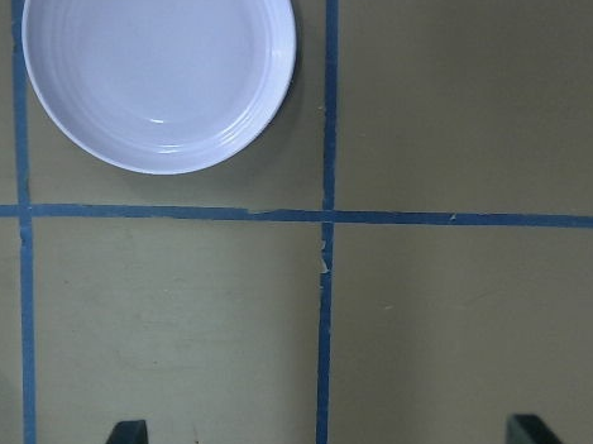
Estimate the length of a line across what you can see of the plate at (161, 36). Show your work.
Physical size ≈ 20.3 cm
Edges: (23, 44), (295, 44)
Size in the image = 295 - 23 = 272 px
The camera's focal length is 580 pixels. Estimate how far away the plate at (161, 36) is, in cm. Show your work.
Distance = focal length · physical size / size in the image = 580 · 20.3 / 272 = 43.3 cm
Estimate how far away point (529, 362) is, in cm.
49.8
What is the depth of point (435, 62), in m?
0.462
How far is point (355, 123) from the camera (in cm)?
46.6
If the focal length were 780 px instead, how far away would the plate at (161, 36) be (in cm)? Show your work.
Distance = focal length · physical size / size in the image = 780 · 20.3 / 272 = 58.2 cm
